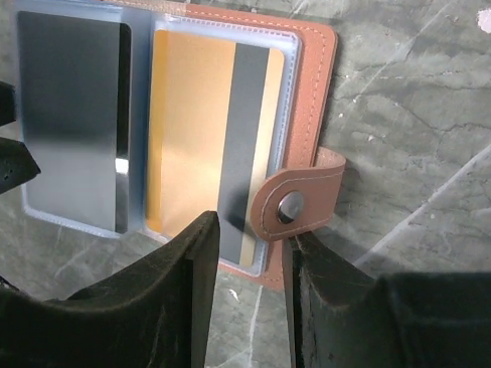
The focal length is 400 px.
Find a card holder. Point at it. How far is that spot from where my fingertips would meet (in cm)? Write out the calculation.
Where the fingertips would meet: at (256, 217), depth ≈ 14.9 cm
Card holder: at (184, 34), depth ≈ 14.5 cm
Forward = object depth − fingertip depth = 14.5 − 14.9 = -0.4 cm
Right of the fingertips ≈ -2.7 cm
Down from the fingertips ≈ -6.8 cm
Total distance = √(forward² + right² + down²) = √((-0.4)² + (-2.7)² + (-6.8)²) = 7.3 cm
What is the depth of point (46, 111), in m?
0.161
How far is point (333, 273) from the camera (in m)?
0.086
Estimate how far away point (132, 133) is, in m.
0.156
